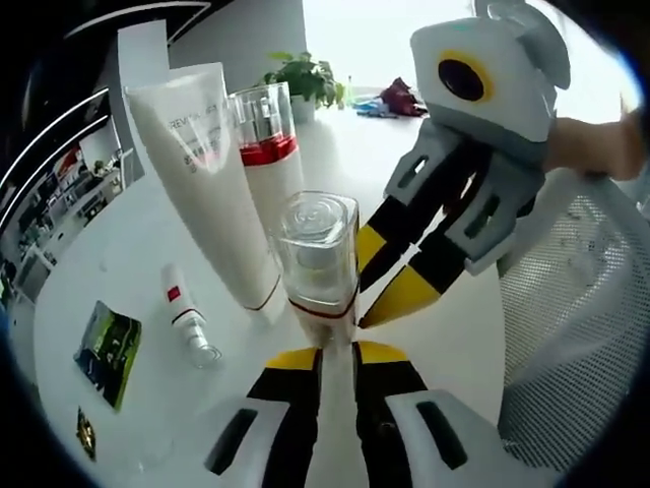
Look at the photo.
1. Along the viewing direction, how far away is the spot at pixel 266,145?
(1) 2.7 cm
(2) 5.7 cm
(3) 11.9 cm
3
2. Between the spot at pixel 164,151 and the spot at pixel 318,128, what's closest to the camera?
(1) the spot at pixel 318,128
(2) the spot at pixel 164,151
2
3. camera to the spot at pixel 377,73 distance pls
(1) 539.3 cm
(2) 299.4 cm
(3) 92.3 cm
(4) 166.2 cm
4
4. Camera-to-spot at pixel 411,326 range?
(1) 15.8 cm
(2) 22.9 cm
1
